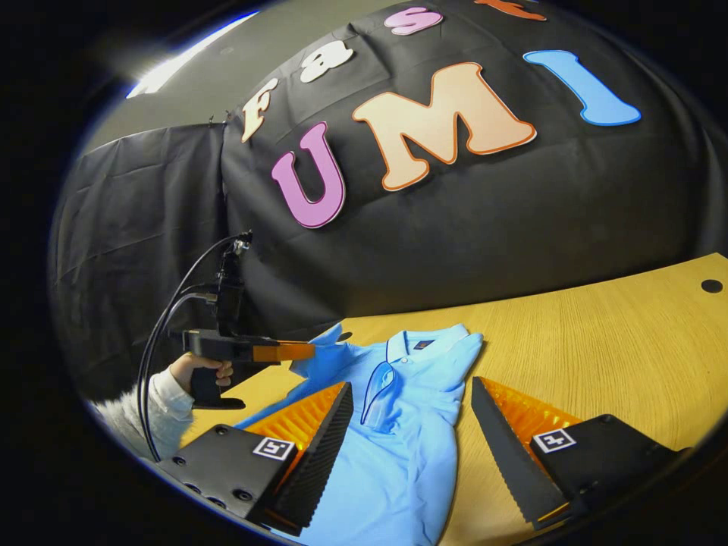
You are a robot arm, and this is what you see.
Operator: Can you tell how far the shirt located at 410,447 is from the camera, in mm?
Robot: ~192 millimeters
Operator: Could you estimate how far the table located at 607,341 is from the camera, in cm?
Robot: ~18.8 centimeters
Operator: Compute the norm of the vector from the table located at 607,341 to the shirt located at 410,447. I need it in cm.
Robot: ~29.9 centimeters
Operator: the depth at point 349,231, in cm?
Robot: ~63.0 centimeters
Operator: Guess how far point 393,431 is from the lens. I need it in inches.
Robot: ~9.0 inches
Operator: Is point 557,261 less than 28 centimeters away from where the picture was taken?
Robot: no
